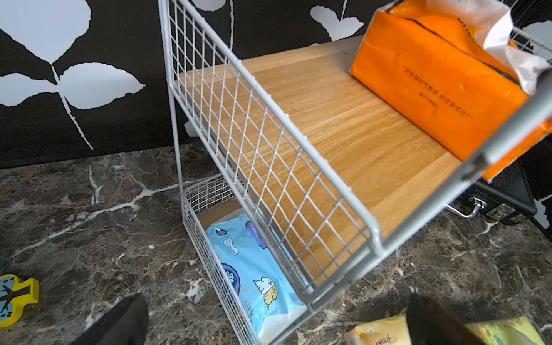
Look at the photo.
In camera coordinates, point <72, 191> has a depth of 392 mm.
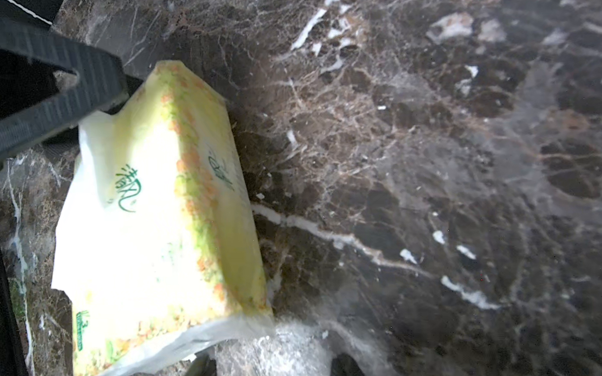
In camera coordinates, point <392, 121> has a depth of 137 mm.
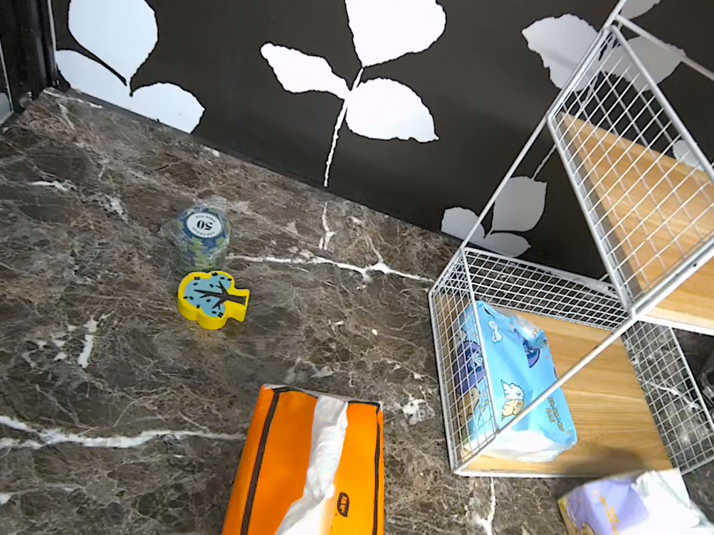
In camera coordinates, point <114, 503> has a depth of 347 mm.
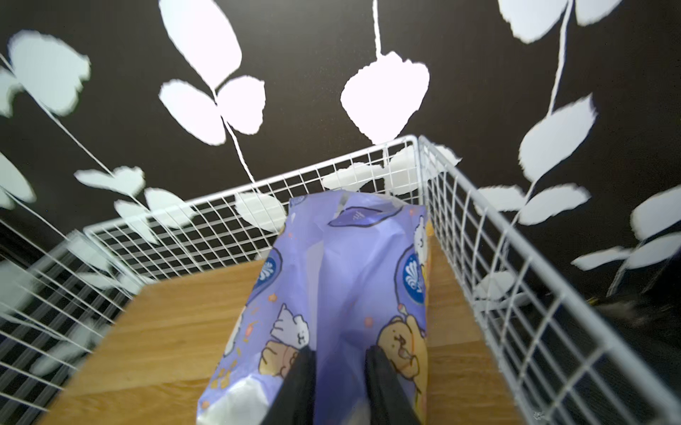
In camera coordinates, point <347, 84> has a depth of 288 mm.
